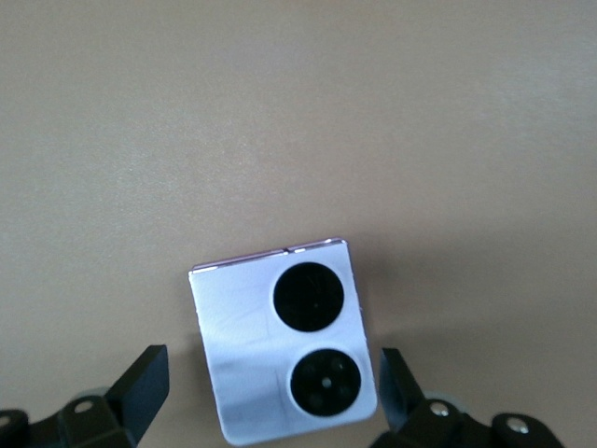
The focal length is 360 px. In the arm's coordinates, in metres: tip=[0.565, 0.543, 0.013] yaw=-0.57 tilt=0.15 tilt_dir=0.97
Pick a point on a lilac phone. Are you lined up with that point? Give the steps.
Lilac phone: at (284, 350)
Going straight down, the gripper lands at: (277, 356)
Gap right in the image ≈ 0.004 m
Gap up in the image ≈ 0.004 m
Image right, in the arm's axes = (cos(yaw), sin(yaw)) = (cos(-0.57), sin(-0.57)) = (0.842, -0.540)
Image up, in the arm's axes = (-sin(yaw), cos(yaw)) = (0.540, 0.842)
Move = gap right * image right + gap up * image up = 0.004 * (0.842, -0.540) + 0.004 * (0.540, 0.842) = (0.006, 0.001) m
Target = tip + move = (0.565, 0.543) + (0.006, 0.001) = (0.571, 0.544) m
Length of the move = sqrt(0.006^2 + 0.001^2) = 0.006 m
Lined up (within 0.02 m)? 0.006 < 0.02, so yes
